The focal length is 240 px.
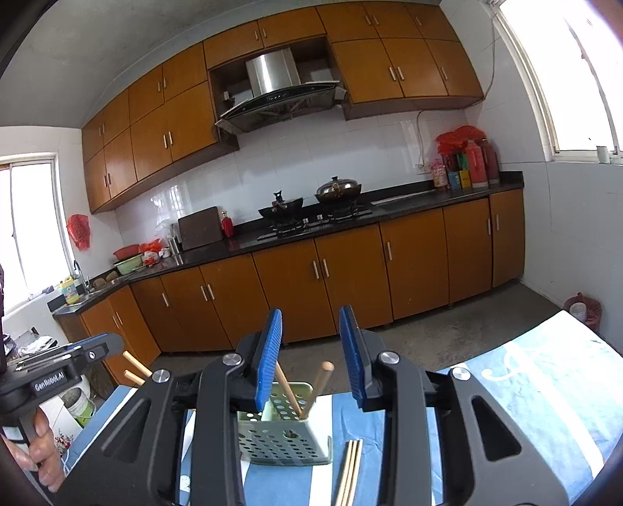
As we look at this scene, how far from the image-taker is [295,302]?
1421mm

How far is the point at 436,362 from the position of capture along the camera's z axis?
1.046 m

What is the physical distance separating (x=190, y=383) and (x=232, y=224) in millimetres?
1863

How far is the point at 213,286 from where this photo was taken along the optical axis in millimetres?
1420

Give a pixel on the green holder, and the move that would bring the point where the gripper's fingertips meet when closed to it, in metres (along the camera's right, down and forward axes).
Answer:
(284, 443), offset (-0.034, 0.199, 0.097)

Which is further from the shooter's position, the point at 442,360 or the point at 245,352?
the point at 442,360

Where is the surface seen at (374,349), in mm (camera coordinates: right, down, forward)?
(25, 38, 86)

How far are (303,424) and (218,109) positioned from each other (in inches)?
70.19

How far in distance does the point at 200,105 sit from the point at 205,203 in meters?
0.825

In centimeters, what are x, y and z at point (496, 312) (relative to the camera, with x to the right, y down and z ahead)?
(120.4, 38.7, 118.8)

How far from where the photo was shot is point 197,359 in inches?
61.65

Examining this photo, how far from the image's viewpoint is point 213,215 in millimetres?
1820

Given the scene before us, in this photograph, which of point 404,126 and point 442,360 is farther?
point 404,126

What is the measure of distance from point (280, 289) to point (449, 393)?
1.368 meters

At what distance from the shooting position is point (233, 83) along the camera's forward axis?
1534 millimetres

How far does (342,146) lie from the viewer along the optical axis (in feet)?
5.524

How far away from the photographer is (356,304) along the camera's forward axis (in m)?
1.410
